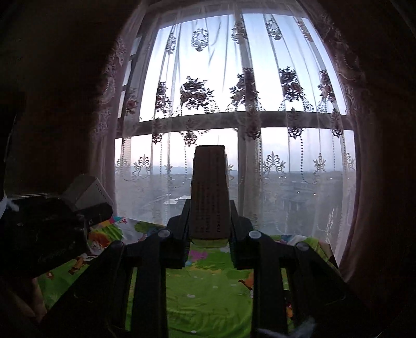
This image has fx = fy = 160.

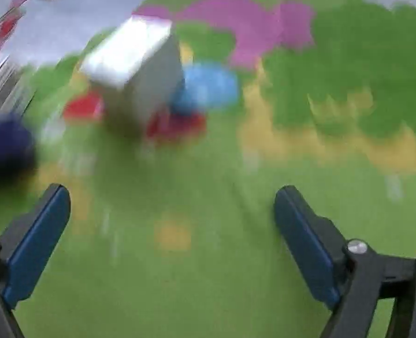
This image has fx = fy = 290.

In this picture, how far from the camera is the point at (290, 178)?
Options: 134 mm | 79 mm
134 mm
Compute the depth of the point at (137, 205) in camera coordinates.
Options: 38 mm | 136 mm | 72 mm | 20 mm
136 mm
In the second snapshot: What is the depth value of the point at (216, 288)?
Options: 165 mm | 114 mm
114 mm
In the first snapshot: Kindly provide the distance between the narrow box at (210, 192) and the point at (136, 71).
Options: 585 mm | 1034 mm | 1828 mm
1034 mm
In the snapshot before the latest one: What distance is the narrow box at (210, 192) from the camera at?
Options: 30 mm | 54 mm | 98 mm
98 mm
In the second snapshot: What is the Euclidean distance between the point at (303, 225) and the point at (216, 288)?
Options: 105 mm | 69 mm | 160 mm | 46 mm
46 mm
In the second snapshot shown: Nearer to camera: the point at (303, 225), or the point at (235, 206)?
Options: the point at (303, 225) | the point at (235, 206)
the point at (303, 225)
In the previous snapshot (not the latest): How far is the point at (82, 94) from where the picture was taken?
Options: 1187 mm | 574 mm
574 mm
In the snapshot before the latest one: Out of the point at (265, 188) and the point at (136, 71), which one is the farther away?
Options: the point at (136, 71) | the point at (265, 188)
the point at (136, 71)
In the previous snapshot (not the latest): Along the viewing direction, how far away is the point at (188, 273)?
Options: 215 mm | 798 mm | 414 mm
414 mm
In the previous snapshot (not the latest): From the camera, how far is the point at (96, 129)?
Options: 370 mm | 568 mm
568 mm
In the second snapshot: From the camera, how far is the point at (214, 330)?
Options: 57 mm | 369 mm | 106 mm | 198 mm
106 mm
